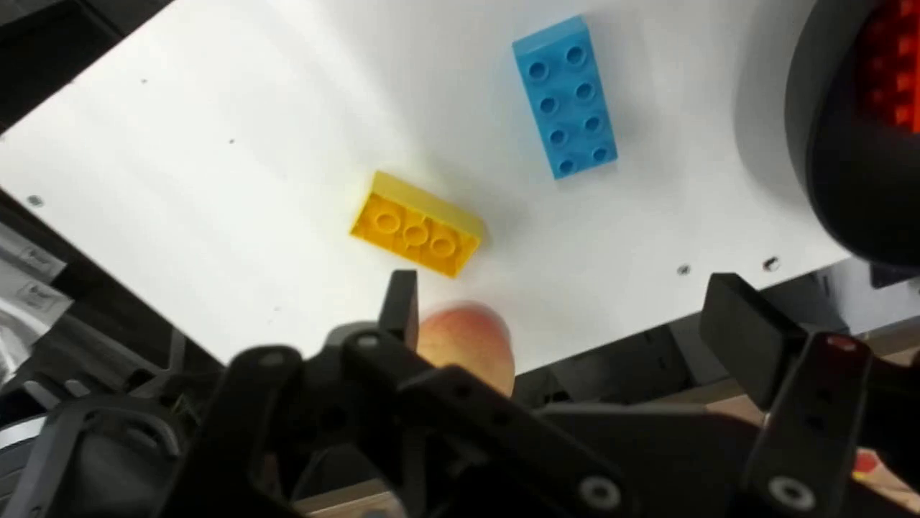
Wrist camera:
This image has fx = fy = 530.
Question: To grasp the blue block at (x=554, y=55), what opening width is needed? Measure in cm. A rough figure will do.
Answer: Best guess: 3 centimeters.

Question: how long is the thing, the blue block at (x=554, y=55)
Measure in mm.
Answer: Around 68 millimeters long.

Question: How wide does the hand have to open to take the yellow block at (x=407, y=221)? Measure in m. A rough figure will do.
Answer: I'd estimate 0.04 meters.

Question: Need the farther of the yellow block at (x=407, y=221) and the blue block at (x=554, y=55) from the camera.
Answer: My answer is the yellow block.

